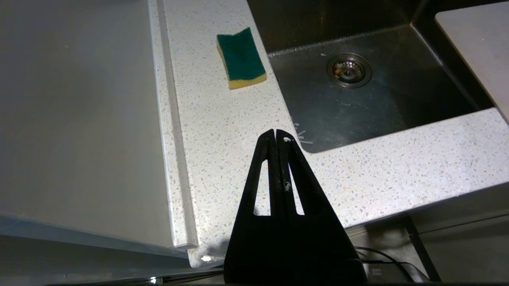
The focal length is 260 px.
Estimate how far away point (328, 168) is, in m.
0.342
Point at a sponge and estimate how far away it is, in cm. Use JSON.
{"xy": [236, 45], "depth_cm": 41.6}
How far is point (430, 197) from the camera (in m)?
0.318
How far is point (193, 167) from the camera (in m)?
0.340
